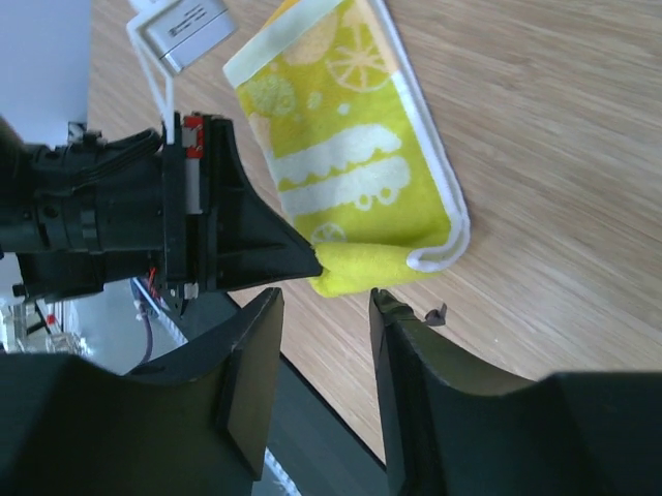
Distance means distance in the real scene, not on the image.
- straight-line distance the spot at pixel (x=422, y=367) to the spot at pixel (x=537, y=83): 18.0 centimeters.
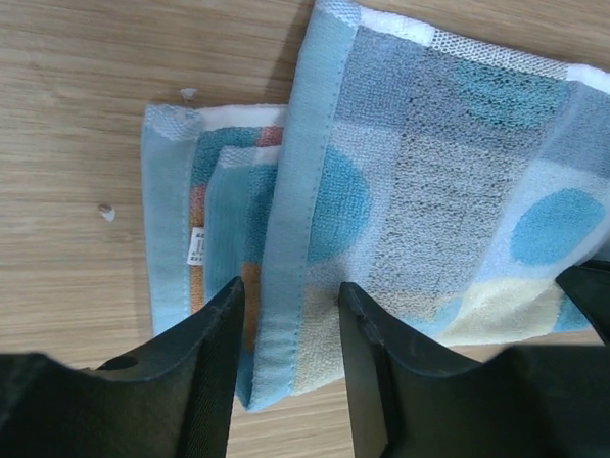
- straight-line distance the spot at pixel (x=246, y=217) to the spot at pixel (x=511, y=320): 17.0 centimeters.
